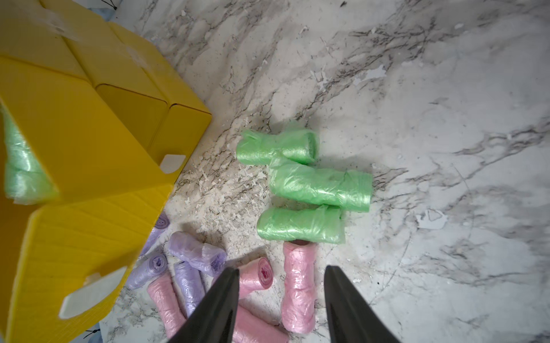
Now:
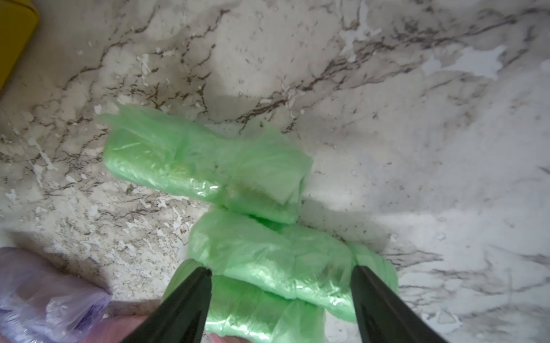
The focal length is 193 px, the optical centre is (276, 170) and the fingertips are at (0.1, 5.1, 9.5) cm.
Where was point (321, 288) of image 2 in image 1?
[332, 190]
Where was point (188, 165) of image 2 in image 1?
[266, 145]
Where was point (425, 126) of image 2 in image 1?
[364, 104]
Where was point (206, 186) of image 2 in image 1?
[273, 152]
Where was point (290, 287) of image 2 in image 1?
[315, 193]
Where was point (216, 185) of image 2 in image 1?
[276, 150]
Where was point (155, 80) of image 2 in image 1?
[250, 125]
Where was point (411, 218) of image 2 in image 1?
[378, 151]
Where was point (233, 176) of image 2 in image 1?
[282, 144]
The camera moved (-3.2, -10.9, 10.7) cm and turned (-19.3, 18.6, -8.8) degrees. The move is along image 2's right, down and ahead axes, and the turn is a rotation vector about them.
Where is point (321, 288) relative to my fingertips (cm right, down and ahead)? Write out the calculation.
In image 1: (332, 190)
Lens distortion: small
Without the rotation = (332, 190) rotated by (19.3, -18.6, 8.8) degrees = (269, 128)
Shift in y = 128 − 288 = -160 px
Pixels from centre = 128 − 170 = -42 px
Depth = (focal length × move down − pixels from centre × move ahead) / shift = (193 × (-10.9) − (-42) × 10.7) / (-160) = (-2103.7 − (-449.4)) / (-160) = -1654.3 / (-160) = 10.3 cm
Right of the camera ≈ 2.4 cm
Down from the camera ≈ 5.9 cm
Offset = (right, down, depth) − fingertips = (2.4, 5.9, 10.3) − (0.1, 5.1, 9.5) = (2.3, 0.8, 0.8) cm
Between the fingers? maybe
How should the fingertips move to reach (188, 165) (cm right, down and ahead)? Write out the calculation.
In image 1: (266, 145)
Lens distortion: small
Without the rotation = (266, 145) rotated by (19.3, -18.6, 8.8) degrees = (205, 61)
Shift in y = 61 − 165 = -104 px
Pixels from centre = 61 − 170 = -109 px
Depth = (focal length × move down − pixels from centre × move ahead) / shift = (193 × (-10.9) − (-109) × 10.7) / (-104) = (-2103.7 − (-1166.3)) / (-104) = -937.4 / (-104) = 9.0 cm
Right of the camera = (x − centre x) × depth / focal length = (188 − 276) × 9.0 / 193 = -4.1 cm
Down from the camera = (y − centre y) × depth / focal length = (165 − 170) × 9.0 / 193 = -0.2 cm
Offset = (right, down, depth) − fingertips = (-4.1, -0.2, 9.0) − (0.1, 5.1, 9.5) = (-4.2, -5.3, -0.5) cm
Between the fingers? no
